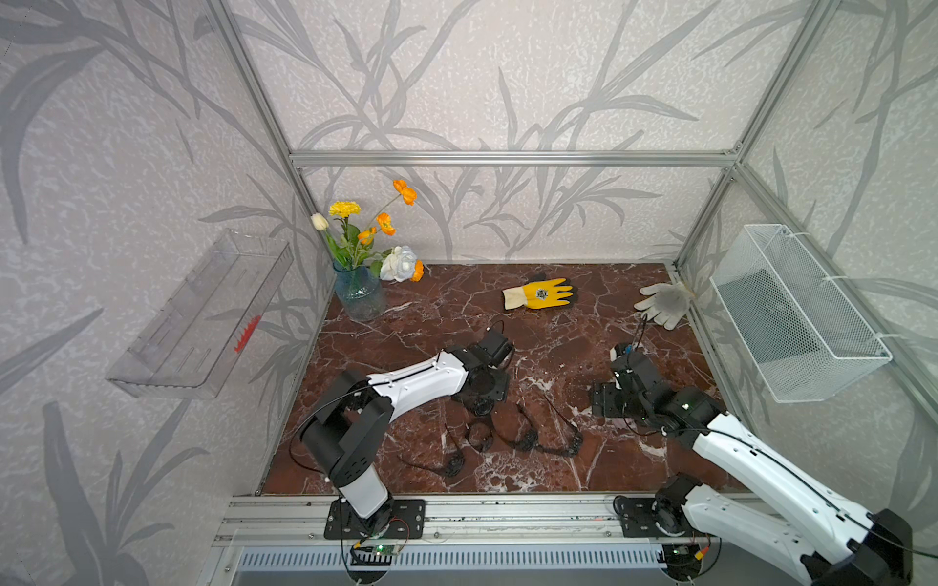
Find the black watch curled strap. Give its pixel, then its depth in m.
(481, 434), 0.868 m
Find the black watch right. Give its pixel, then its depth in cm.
(574, 449), 80.3 cm
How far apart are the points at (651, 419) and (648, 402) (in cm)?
2.6
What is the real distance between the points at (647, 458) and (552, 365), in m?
0.311
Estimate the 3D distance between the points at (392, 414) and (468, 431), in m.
0.437
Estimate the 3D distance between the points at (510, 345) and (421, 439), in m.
0.343
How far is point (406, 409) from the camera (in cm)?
53.1
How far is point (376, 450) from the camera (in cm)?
48.1
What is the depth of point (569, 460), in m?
0.828
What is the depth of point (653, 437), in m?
0.862
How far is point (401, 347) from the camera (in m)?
1.033
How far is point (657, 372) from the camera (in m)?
0.598
